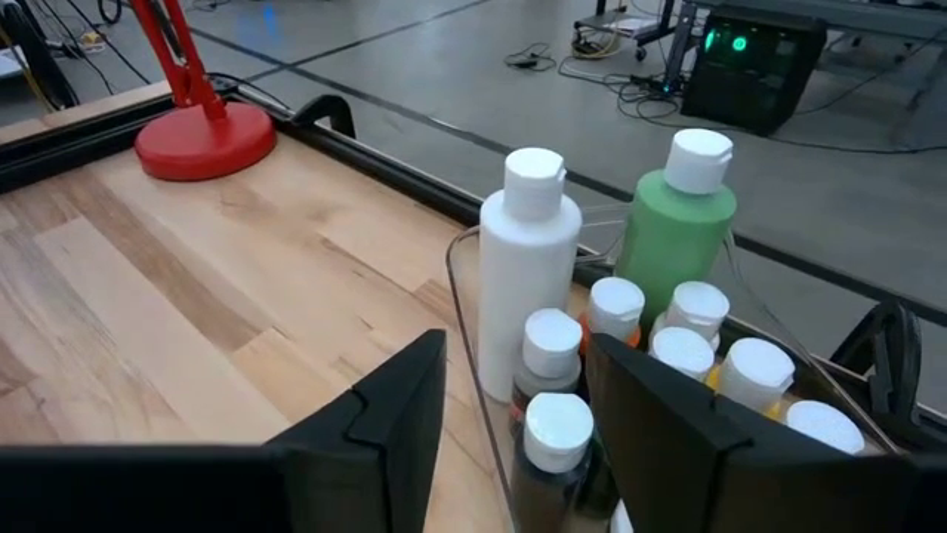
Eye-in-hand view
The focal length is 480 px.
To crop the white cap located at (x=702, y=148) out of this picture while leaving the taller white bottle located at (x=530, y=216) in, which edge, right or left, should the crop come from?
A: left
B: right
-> B: right
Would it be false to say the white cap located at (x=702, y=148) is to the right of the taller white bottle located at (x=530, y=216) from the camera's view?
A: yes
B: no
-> B: no
